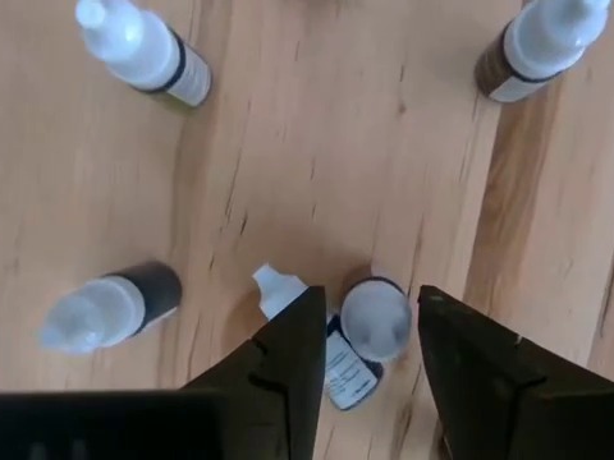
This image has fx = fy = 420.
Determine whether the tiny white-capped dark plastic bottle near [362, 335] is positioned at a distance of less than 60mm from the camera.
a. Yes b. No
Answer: b. No
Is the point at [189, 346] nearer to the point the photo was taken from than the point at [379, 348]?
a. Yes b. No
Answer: b. No
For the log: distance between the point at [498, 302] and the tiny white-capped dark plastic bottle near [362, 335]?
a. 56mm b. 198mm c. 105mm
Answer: a. 56mm
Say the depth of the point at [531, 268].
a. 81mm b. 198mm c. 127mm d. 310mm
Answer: c. 127mm
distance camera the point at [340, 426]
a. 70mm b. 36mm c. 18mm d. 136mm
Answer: d. 136mm
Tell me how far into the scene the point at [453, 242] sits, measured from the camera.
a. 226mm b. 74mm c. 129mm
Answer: c. 129mm
